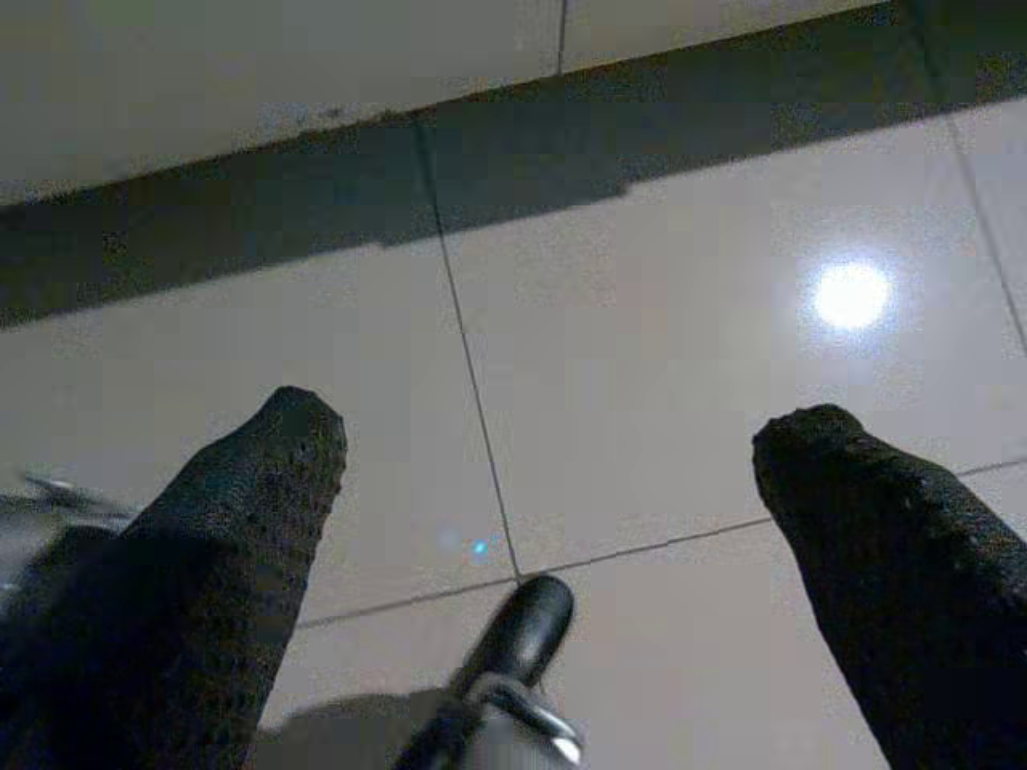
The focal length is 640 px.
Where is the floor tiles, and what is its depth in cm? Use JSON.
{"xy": [848, 295], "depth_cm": 67.9}
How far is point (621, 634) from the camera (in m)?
0.620
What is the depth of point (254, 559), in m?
0.070
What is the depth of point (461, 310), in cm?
68.2
